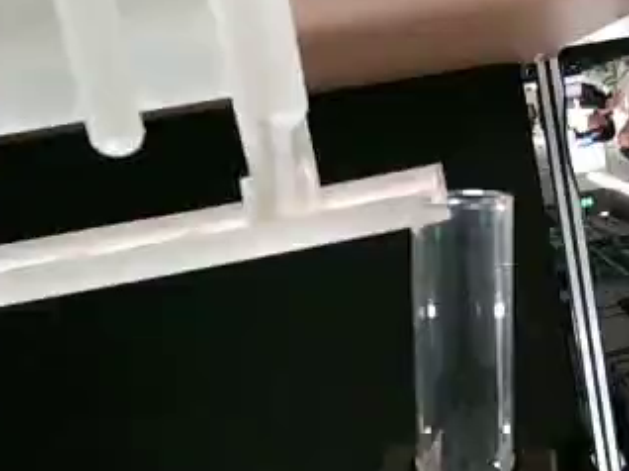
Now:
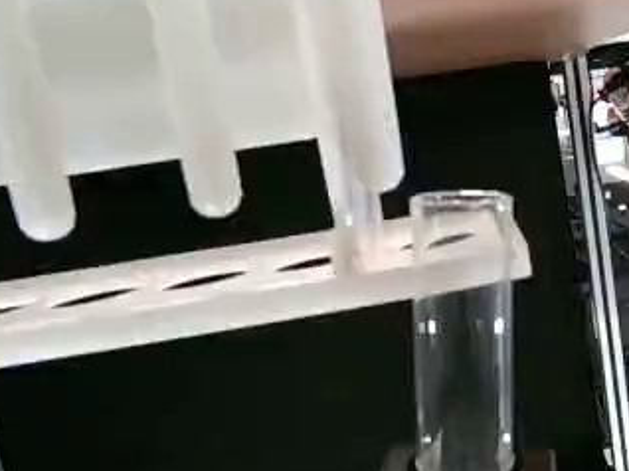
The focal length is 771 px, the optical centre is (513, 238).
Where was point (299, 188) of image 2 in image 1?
hidden
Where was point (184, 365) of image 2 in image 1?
[161, 377]
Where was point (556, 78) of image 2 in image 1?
[530, 84]
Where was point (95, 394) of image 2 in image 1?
[70, 410]
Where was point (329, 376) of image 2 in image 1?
[308, 385]
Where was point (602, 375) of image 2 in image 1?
[583, 377]
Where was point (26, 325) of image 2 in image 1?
out of view
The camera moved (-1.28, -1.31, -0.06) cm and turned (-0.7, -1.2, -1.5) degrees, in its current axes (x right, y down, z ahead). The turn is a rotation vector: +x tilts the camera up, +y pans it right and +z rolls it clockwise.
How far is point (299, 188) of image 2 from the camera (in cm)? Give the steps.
In image 1: hidden, so can't triangulate
Depth ≈ 138.0 cm
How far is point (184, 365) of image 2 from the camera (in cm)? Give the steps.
In image 1: (161, 377)
Lens distortion: small
With the camera's turn undone = (161, 377) rotated by (0.7, 1.2, 1.5) degrees = (178, 357)
Parallax in y = 357 − 365 = -8 px, too small to triangulate
Depth ≈ 138.0 cm
